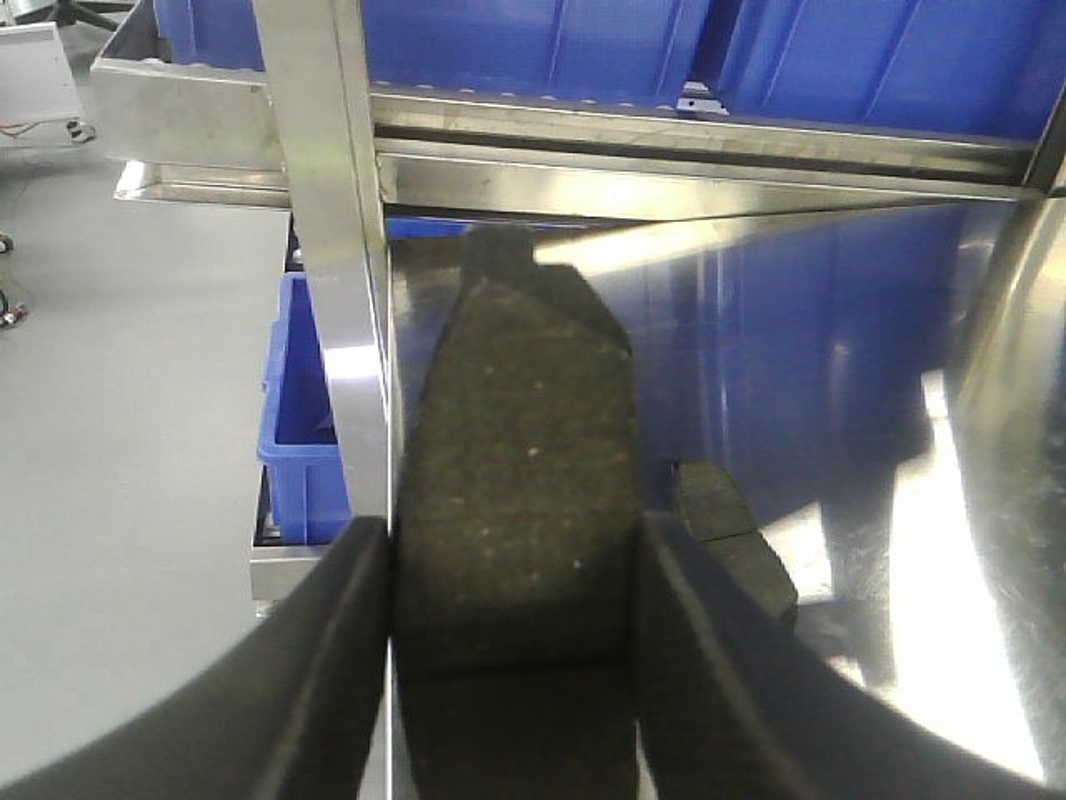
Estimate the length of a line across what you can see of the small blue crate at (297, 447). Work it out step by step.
Real size ~ 26.2 cm
Edges: (274, 325), (316, 543)
Size in the image = sqrt((316 - 274)**2 + (543 - 325)**2) = 222 px
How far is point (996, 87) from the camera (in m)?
0.730
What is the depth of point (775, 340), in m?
0.536
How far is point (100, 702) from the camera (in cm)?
114.4
